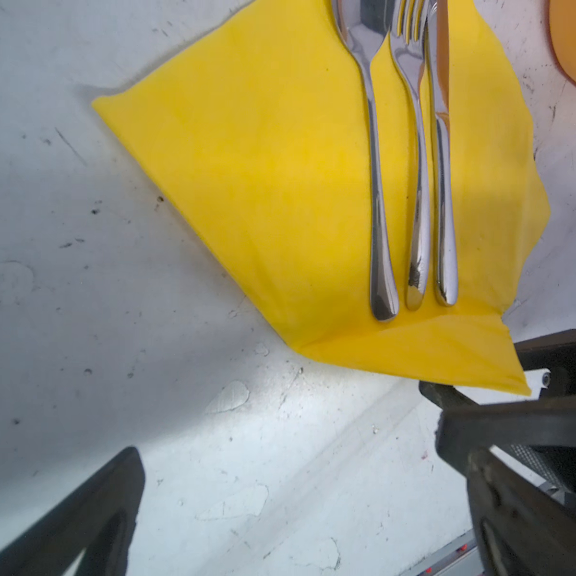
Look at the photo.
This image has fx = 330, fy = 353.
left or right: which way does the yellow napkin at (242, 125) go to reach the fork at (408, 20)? Right.
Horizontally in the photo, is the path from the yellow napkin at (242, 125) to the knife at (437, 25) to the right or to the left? Right.
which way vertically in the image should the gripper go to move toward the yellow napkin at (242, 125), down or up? Up.
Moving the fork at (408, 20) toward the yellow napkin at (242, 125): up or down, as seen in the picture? Down.
